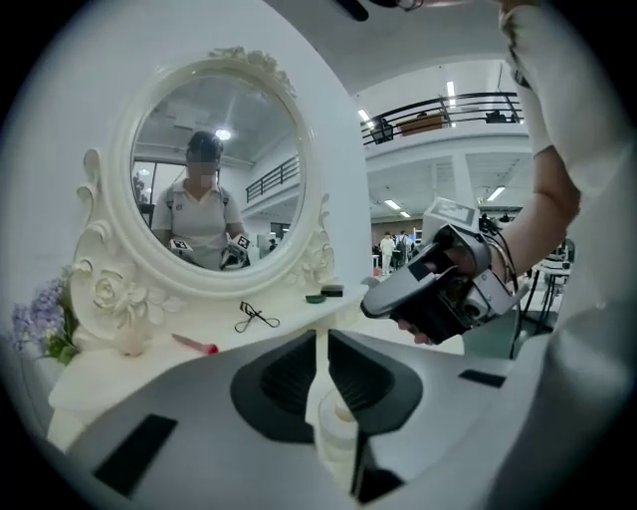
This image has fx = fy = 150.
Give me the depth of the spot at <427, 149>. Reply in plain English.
The distance from the camera to the spot at <427, 149> is 183.3 cm.

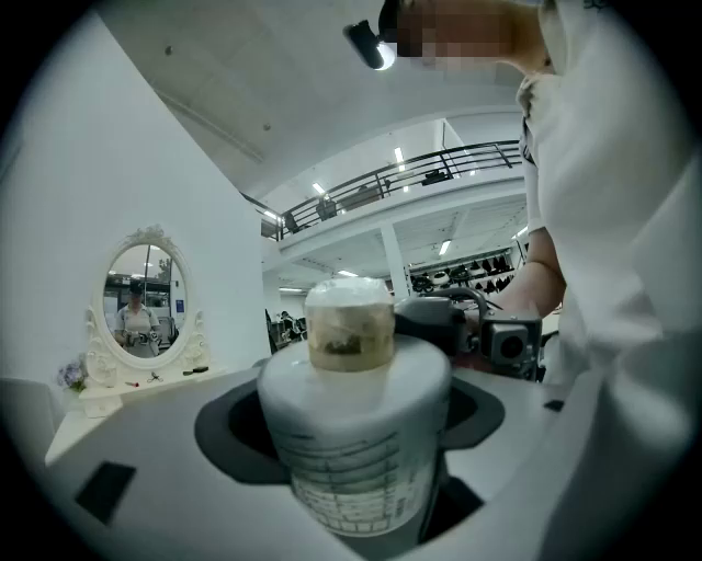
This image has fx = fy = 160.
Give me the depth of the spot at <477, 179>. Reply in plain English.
The distance from the camera to the spot at <477, 179> is 214.8 cm.

